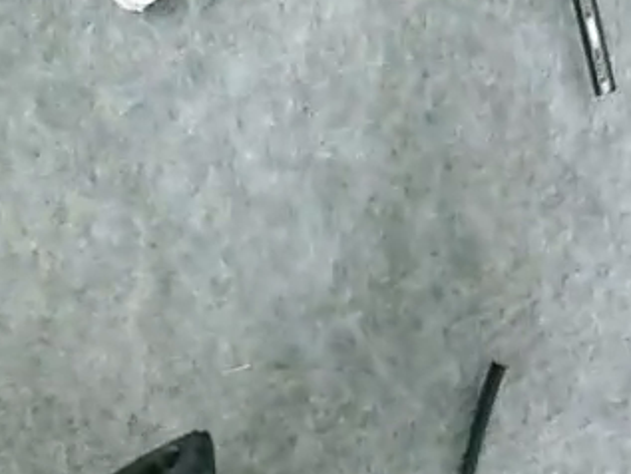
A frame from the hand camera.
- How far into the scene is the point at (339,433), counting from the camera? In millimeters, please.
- 267 mm.
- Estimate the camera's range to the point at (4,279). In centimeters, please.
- 21.1 cm.
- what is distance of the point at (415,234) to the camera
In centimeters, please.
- 26.3 cm.
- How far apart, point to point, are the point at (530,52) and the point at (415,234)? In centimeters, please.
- 6.1 cm.
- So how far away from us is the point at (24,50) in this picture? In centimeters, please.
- 20.3 cm.
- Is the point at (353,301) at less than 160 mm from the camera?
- No.
